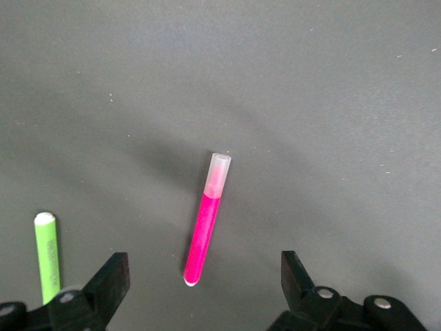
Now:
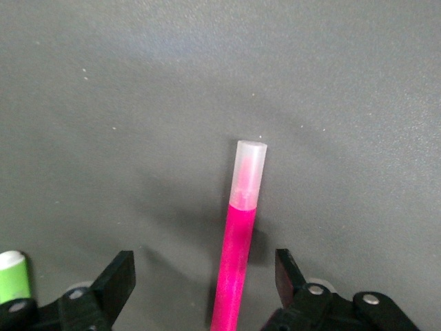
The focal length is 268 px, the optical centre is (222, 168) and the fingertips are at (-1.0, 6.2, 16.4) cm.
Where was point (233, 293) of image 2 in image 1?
[201, 248]
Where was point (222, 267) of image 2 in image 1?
[196, 231]
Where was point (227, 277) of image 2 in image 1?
[199, 238]
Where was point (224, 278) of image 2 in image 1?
[197, 238]
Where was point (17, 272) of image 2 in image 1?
[50, 228]
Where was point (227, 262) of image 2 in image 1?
[199, 229]
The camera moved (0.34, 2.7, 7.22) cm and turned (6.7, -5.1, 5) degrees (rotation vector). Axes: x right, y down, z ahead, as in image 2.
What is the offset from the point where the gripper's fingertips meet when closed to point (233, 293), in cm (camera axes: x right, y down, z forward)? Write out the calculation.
Same point in image 1: (201, 248)
Lens distortion: small
Without the rotation = (201, 248) rotated by (-6.7, 5.1, -5) degrees = (233, 284)
Disparity in y = 284 − 293 = -9 px, too small to triangulate
Depth by eye ≈ 15.2 cm
Right of the camera = (x − centre x) × depth ÷ focal length = (233 − 222) × 15.2 ÷ 268 = 0.6 cm
Down from the camera = (y − centre y) × depth ÷ focal length = (293 − 168) × 15.2 ÷ 268 = 7.1 cm
Offset = (right, down, depth) − fingertips = (0.6, 7.1, 15.2) − (-1.0, 6.2, 16.4) = (1.6, 0.9, -1.2) cm
Between the fingers? yes
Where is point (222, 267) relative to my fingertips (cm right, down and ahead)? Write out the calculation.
Same point in image 1: (196, 231)
Lens distortion: small
Without the rotation = (196, 231) rotated by (-6.7, 5.1, -5) degrees = (227, 266)
Disparity in x = 227 − 222 = 5 px, too small to triangulate
Depth by eye ≈ 15.0 cm
Right of the camera = (x − centre x) × depth ÷ focal length = (222 − 222) × 15.0 ÷ 268 = 0.0 cm
Down from the camera = (y − centre y) × depth ÷ focal length = (267 − 168) × 15.0 ÷ 268 = 5.5 cm
Offset = (right, down, depth) − fingertips = (0.0, 5.5, 15.0) − (-1.0, 6.2, 16.4) = (1.0, -0.7, -1.4) cm
Between the fingers? yes
